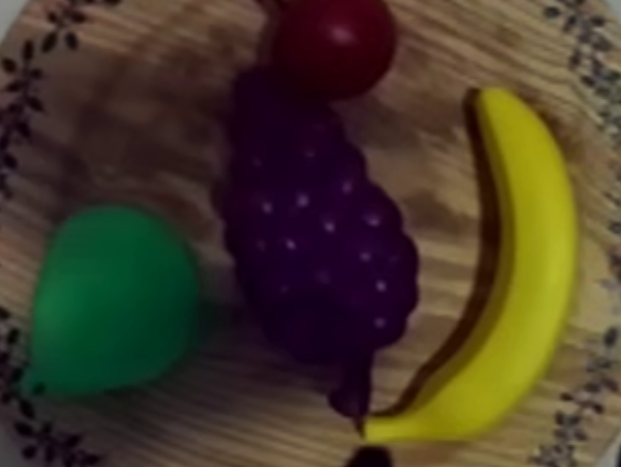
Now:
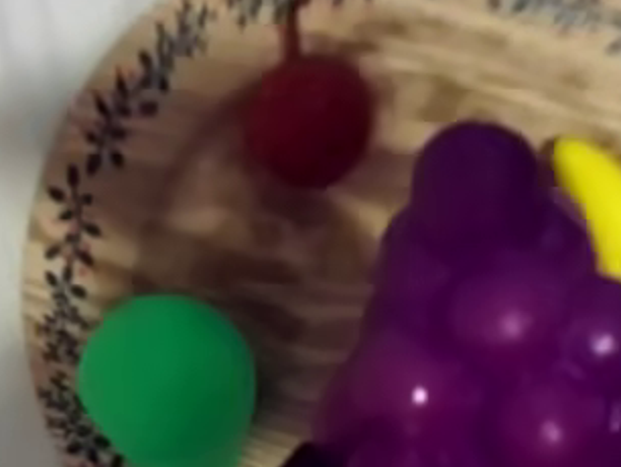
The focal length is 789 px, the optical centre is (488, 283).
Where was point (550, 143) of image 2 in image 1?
[475, 90]
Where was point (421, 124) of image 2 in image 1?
hidden
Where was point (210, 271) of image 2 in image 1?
[137, 161]
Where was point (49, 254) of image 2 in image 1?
out of view
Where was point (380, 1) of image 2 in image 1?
out of view
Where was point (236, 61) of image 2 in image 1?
out of view
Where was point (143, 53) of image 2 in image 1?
out of view
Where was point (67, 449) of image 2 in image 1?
out of view
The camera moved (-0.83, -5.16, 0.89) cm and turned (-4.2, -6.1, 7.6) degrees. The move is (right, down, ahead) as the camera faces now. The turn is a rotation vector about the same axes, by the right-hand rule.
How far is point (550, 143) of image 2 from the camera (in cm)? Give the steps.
Same point in image 1: (475, 90)
Lens distortion: small
Without the rotation = (475, 90) rotated by (4.2, 6.1, -7.6) degrees = (530, 25)
Disparity in y = 25 - 143 = -118 px
Pixels from centre = 25 - 283 = -258 px
Depth = (focal length * move down - pixels from centre * move ahead) / disparity = (789 * (-5.16) - (-258) * 0.89) / (-118) = (-4071.24 - (-229.62)) / (-118) = -3841.62 / (-118) = 32.6 cm
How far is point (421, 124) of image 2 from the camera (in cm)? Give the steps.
Same point in image 1: hidden, so can't triangulate
Depth by eye ≈ 31.4 cm
